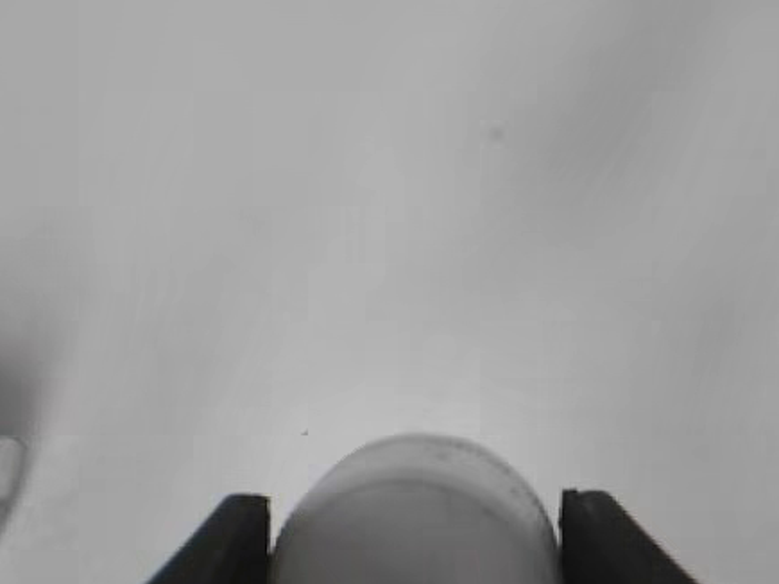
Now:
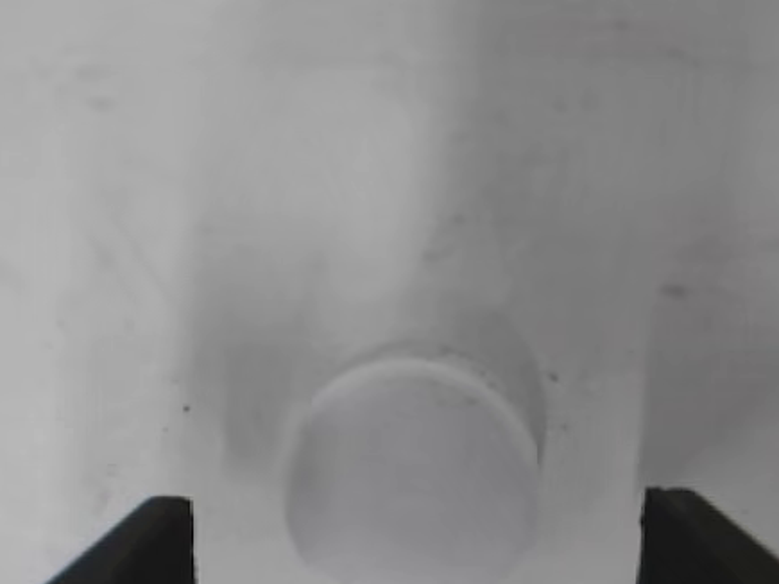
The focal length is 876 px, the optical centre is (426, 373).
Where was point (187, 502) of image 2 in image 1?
on the gripper
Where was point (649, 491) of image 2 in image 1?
on the gripper
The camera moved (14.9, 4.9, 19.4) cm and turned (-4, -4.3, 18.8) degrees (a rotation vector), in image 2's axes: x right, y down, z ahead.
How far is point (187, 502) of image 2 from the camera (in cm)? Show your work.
Match in image 1: it moves with the camera, so can't triangulate
Depth ≈ 11.7 cm
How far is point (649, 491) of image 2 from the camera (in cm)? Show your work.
Match in image 1: it moves with the camera, so can't triangulate
Depth ≈ 11.9 cm
